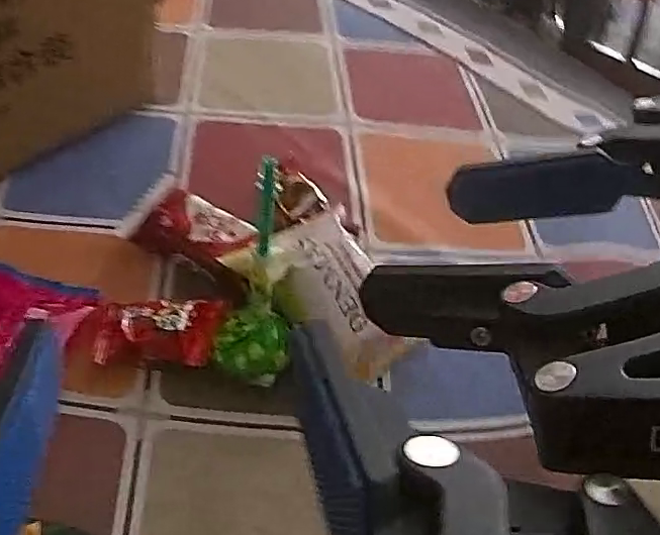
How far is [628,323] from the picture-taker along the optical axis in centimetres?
10.3

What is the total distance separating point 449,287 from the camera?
5.36 inches

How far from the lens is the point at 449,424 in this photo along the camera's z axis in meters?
0.200

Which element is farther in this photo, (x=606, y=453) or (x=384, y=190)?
(x=384, y=190)

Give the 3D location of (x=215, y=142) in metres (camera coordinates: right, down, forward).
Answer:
(-0.049, -0.054, 0.265)

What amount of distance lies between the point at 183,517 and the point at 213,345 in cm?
5.4

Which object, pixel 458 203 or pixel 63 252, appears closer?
pixel 458 203

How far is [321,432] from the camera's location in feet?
0.319

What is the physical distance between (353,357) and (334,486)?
102 mm

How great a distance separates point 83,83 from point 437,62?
0.196 metres

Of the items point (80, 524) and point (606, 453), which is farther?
point (80, 524)

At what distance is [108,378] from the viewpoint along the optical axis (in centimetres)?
18.9

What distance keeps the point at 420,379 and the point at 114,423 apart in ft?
0.331

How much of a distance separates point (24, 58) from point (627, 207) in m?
0.278

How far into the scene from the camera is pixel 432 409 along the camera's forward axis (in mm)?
203

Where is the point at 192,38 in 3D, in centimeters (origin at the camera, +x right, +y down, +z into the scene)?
(-7.2, -12.3, 31.3)

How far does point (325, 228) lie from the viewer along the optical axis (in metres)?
0.198

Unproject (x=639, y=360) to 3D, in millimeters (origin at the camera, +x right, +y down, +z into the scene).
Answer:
(49, 16, 89)

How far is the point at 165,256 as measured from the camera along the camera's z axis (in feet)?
0.729

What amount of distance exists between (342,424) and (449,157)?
0.211 meters

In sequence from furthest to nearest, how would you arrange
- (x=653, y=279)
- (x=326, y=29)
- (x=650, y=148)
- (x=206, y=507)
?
1. (x=326, y=29)
2. (x=206, y=507)
3. (x=650, y=148)
4. (x=653, y=279)

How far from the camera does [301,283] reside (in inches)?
7.36

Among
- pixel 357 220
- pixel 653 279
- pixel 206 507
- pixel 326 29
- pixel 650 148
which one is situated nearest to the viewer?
pixel 653 279
